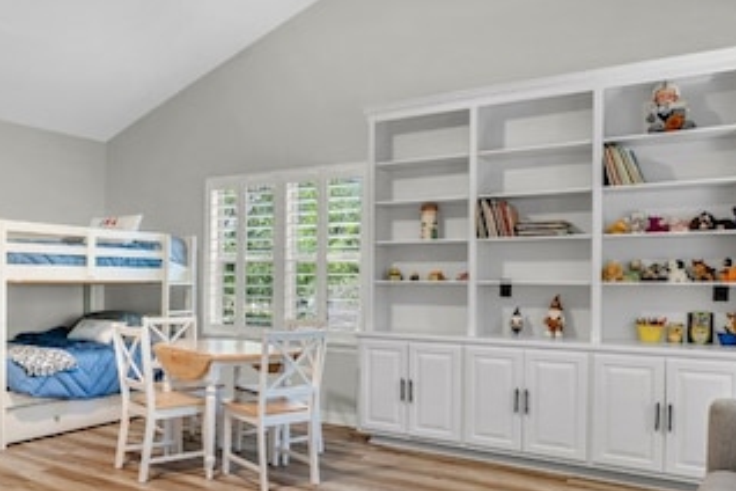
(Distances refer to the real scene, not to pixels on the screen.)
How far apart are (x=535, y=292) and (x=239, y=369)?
2.10m

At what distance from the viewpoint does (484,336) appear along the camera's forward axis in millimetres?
4861

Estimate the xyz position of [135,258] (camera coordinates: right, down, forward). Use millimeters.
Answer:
(-1964, 106, 5600)

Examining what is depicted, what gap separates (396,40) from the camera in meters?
5.54

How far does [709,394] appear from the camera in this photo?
4.10 m

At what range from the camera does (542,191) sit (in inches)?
191

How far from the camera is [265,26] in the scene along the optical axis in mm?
5986

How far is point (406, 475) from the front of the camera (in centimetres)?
429

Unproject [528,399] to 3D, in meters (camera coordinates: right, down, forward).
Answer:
(0.97, 0.97, 4.53)

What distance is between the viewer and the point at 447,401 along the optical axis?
15.6 ft

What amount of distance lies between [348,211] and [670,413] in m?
2.65

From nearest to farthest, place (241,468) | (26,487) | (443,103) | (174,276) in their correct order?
(26,487), (241,468), (443,103), (174,276)

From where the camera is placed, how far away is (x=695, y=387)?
4136 millimetres

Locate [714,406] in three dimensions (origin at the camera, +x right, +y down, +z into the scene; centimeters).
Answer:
(138, 67, 309)

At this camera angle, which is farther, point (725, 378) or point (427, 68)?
point (427, 68)

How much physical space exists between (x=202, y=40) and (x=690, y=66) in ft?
11.8

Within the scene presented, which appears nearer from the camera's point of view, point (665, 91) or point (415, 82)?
point (665, 91)

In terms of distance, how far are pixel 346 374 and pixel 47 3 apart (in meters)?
3.58

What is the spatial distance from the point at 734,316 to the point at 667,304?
37 centimetres

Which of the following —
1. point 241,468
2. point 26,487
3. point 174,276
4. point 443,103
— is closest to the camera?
point 26,487

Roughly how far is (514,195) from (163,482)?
290 cm

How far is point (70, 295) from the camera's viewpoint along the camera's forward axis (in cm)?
631

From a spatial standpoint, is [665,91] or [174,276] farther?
[174,276]
